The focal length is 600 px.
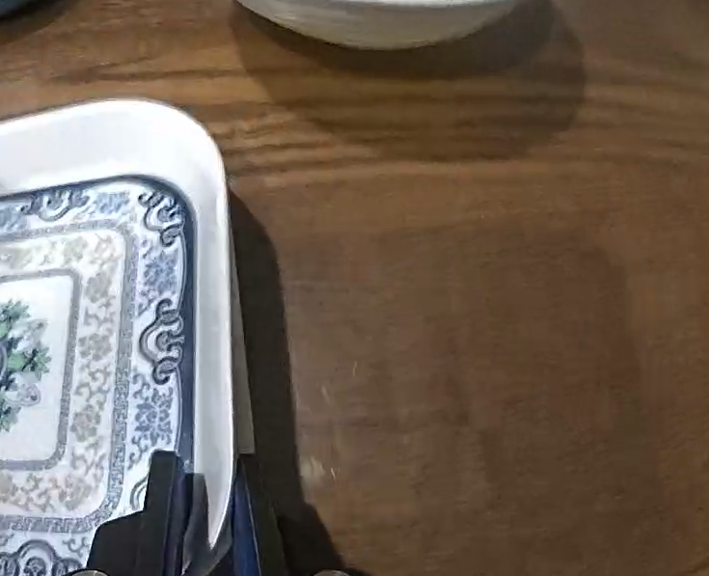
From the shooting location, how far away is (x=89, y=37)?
21.0cm

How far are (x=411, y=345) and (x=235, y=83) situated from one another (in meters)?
0.112

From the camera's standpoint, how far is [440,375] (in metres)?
0.163

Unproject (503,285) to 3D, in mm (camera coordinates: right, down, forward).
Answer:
(45, -1, 177)

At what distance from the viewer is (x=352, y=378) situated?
0.525 feet

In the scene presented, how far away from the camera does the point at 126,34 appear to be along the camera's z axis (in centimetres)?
21.1

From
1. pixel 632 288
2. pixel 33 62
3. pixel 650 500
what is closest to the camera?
pixel 650 500

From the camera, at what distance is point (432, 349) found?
6.53 inches

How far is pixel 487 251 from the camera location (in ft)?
0.594

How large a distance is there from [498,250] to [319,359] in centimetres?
6.6

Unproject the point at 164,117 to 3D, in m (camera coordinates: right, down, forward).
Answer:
(-0.051, -0.048, 0.155)

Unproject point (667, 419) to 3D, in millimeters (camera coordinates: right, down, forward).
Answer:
(100, 38, 165)

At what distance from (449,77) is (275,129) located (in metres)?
0.070

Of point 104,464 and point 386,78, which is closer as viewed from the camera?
point 104,464

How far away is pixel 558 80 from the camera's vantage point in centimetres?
21.9

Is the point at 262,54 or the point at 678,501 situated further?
the point at 262,54

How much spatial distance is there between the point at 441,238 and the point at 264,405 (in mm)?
73

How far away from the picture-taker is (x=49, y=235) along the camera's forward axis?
0.154 m

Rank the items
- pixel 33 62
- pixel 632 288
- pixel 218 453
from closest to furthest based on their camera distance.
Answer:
pixel 218 453 → pixel 632 288 → pixel 33 62

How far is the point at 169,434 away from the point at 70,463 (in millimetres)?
26

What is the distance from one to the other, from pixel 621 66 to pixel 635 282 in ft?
0.346

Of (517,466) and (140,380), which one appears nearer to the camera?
(140,380)

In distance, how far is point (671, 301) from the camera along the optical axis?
7.16 inches
